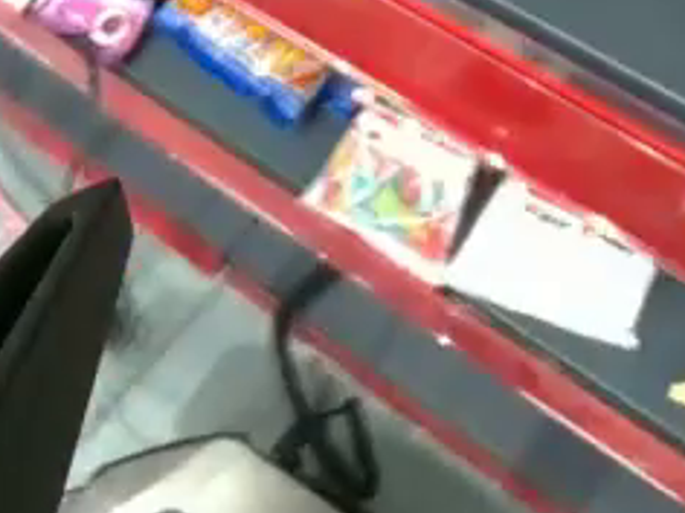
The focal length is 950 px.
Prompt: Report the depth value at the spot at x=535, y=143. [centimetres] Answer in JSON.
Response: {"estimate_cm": 27.7}

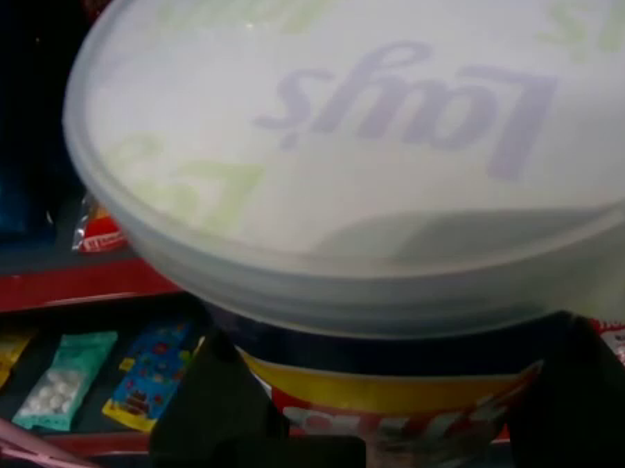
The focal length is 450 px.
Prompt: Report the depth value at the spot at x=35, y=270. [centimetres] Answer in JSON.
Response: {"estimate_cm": 53.4}

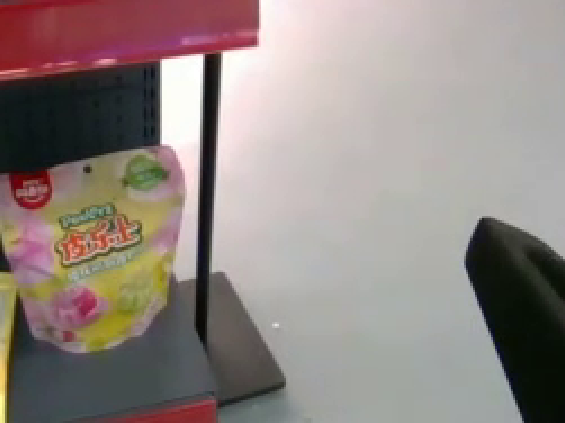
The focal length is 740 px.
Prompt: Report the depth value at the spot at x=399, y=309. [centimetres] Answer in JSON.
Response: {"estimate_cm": 152.7}

